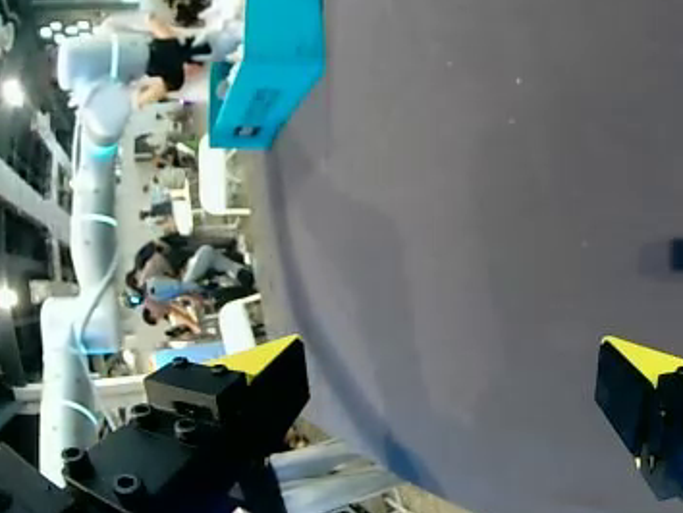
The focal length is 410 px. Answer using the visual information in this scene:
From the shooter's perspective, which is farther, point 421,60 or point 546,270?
point 421,60

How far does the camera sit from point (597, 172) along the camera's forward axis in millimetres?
231

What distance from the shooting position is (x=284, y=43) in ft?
1.854

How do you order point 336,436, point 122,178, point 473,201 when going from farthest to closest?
point 122,178
point 336,436
point 473,201

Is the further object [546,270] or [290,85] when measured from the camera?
[290,85]

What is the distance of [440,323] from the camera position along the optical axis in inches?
16.33

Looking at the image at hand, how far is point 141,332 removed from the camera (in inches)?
243.47

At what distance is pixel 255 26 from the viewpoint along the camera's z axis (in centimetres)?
54.3

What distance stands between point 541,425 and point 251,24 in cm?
63.8

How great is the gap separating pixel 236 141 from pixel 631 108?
782 mm

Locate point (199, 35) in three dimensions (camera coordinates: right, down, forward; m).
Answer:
(-0.333, -0.443, 0.743)

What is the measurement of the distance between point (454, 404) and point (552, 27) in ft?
1.258

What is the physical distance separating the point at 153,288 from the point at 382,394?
340.1 cm

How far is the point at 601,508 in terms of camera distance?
0.254 m

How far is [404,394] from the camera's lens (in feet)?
1.670

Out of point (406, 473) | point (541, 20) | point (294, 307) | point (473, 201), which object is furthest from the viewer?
point (294, 307)

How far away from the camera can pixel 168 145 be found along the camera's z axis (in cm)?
757.2

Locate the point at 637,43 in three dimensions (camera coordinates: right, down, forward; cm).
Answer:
(18.3, -13.5, 18.1)

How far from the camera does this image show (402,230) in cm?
45.3

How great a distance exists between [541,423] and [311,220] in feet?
1.628

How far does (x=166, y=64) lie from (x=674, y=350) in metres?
0.918

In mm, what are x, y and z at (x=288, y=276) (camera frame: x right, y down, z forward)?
(-114, 44, 863)
